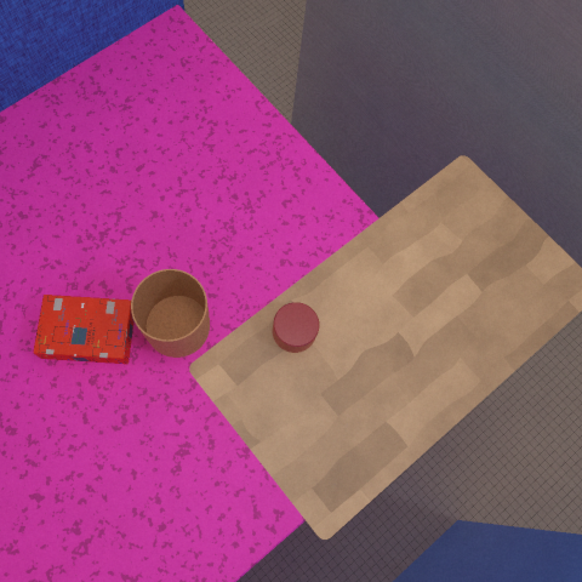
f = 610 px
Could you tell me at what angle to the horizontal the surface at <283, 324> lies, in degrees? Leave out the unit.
0

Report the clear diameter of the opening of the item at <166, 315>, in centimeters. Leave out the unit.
8

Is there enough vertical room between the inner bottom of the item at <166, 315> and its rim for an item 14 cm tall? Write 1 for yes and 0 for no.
0

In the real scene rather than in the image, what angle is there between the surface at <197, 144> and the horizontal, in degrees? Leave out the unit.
0

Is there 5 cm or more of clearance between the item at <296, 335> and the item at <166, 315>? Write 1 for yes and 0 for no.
1

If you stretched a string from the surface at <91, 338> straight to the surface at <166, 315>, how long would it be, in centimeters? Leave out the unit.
10

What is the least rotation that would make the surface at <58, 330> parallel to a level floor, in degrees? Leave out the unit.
0

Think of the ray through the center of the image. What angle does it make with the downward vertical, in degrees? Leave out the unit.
19

